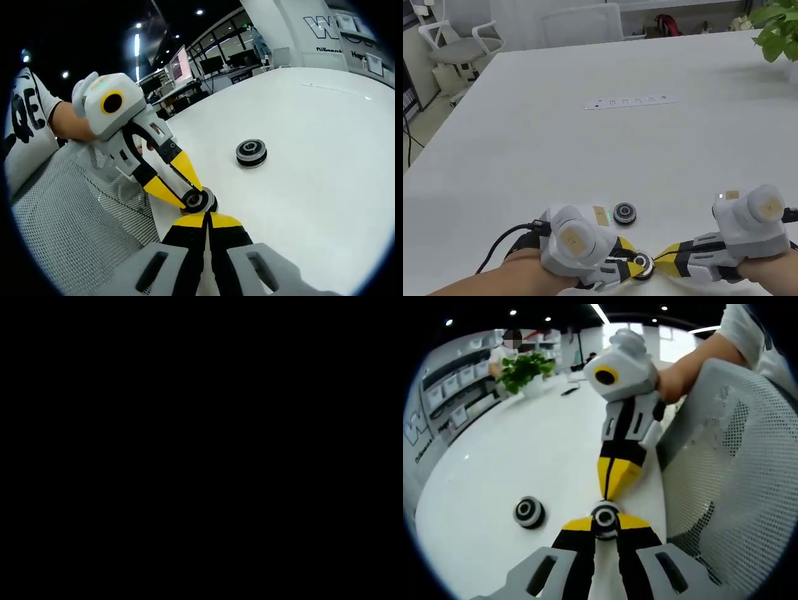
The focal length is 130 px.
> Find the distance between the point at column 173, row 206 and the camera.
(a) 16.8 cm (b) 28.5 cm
a
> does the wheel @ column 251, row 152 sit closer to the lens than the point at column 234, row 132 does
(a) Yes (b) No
a
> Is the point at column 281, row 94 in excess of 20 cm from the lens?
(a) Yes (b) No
a
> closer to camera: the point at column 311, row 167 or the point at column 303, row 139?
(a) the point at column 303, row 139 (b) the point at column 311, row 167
b
